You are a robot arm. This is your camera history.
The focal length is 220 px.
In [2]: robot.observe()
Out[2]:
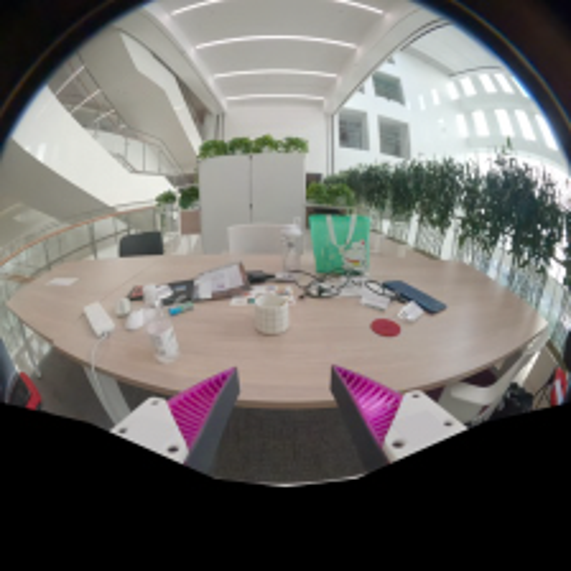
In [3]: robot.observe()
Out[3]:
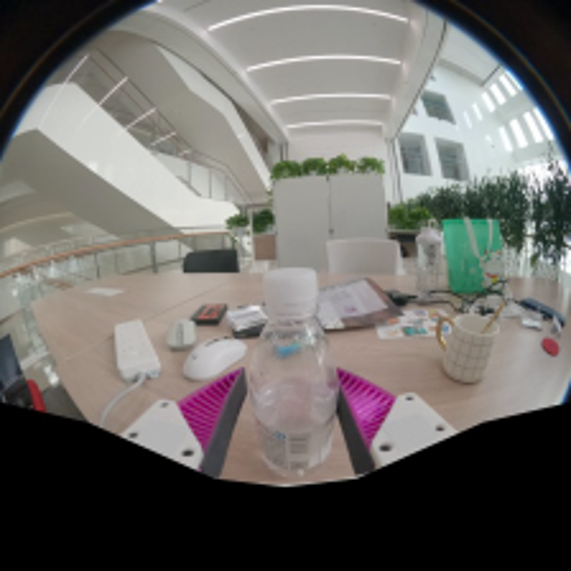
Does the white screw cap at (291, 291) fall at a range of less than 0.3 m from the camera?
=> yes
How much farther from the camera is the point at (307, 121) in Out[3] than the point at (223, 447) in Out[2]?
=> 4.804 m
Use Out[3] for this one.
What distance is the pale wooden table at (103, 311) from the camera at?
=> 0.595 m
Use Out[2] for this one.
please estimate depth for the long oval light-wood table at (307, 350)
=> 0.494 m
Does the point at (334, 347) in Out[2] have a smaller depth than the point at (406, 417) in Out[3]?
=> no
